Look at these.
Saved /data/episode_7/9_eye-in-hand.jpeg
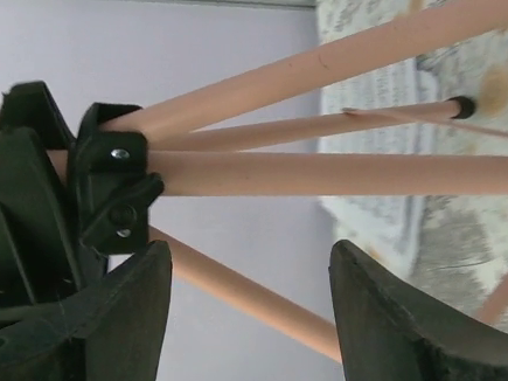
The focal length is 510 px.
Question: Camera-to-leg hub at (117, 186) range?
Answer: about 18.1 cm

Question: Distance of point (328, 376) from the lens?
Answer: about 74.0 cm

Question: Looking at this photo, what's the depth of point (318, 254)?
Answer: about 77.8 cm

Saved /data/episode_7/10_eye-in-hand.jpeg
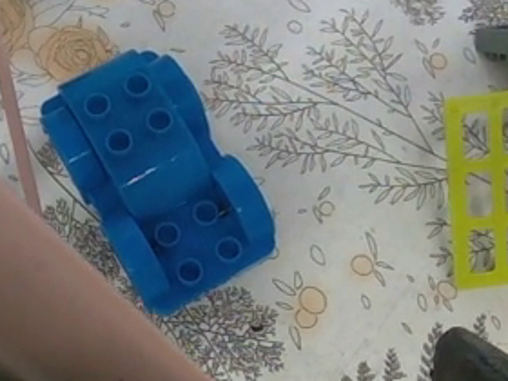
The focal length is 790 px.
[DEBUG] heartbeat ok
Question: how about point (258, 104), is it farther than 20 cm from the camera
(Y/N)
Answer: Y

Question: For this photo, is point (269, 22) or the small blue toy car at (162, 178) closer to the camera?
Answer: the small blue toy car at (162, 178)

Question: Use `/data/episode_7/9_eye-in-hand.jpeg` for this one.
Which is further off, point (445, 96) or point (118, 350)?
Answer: point (445, 96)

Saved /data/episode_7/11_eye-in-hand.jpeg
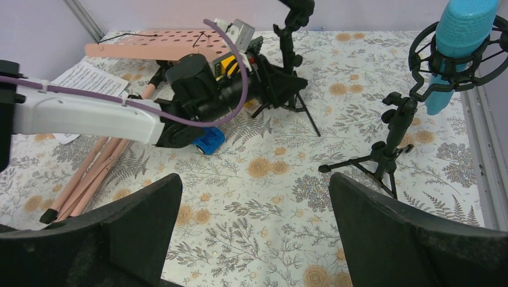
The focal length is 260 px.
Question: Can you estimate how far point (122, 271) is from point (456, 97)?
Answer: about 65.0 cm

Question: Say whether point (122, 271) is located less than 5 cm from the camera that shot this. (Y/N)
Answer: N

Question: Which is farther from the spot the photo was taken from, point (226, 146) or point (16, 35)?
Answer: point (16, 35)

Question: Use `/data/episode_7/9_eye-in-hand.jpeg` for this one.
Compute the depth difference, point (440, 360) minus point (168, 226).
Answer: about -67.7 cm

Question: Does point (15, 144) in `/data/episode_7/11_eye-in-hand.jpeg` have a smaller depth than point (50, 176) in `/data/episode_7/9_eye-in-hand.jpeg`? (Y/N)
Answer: N

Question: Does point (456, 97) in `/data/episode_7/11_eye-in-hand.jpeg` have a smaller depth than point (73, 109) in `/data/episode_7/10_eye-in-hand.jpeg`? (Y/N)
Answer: N

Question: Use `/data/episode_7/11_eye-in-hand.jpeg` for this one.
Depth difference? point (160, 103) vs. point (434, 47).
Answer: about 14.1 cm

